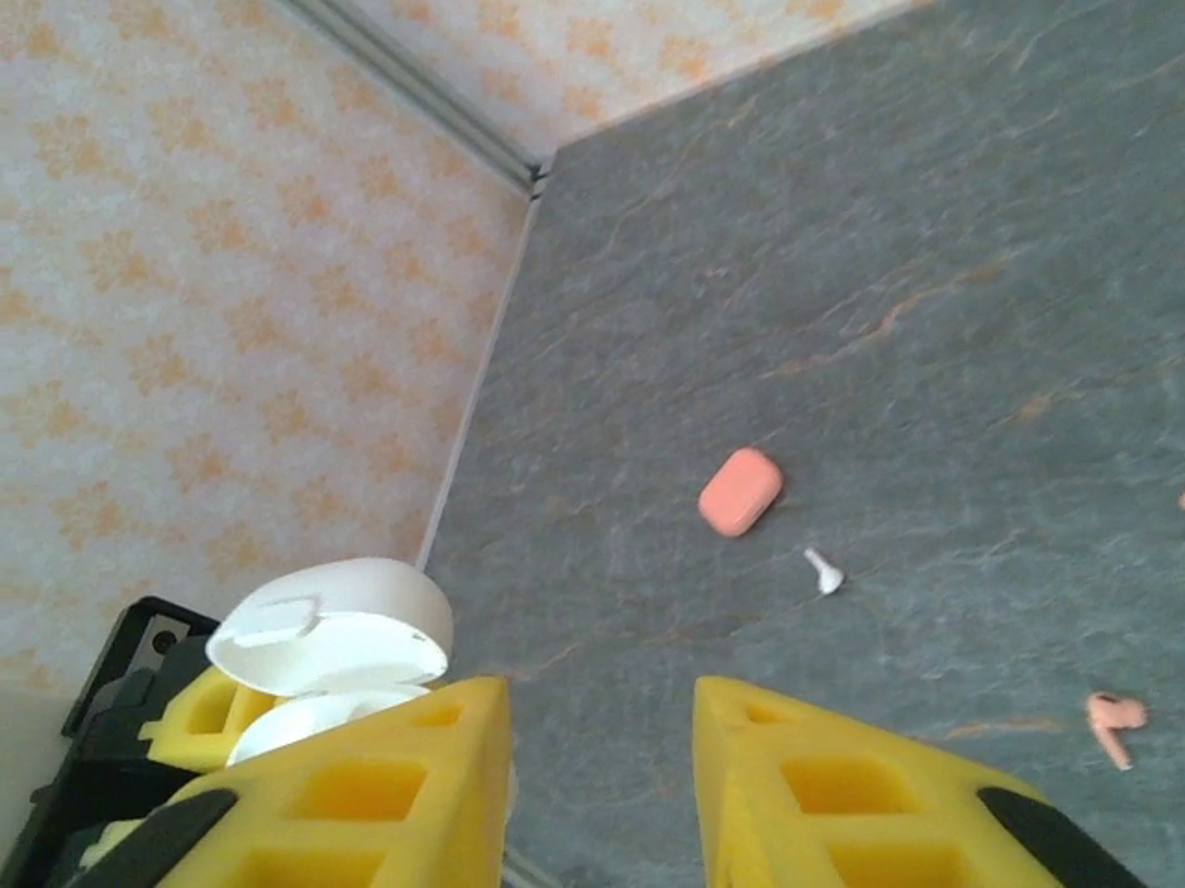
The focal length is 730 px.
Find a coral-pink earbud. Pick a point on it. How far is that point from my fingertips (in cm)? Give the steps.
Where the fingertips would meet: at (602, 710), depth: about 9.3 cm
Coral-pink earbud: at (1113, 713), depth: about 32.7 cm
Forward = object depth - fingertip depth = 32.7 - 9.3 = 23.4 cm
Right of the fingertips: about 23.4 cm
Down from the fingertips: about 9.1 cm
Total distance = sqrt(forward^2 + right^2 + down^2) = sqrt(23.4^2 + 23.4^2 + 9.1^2) = 34.3 cm
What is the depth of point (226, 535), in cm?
69.8
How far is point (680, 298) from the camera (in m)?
0.631
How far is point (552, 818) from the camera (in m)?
0.529
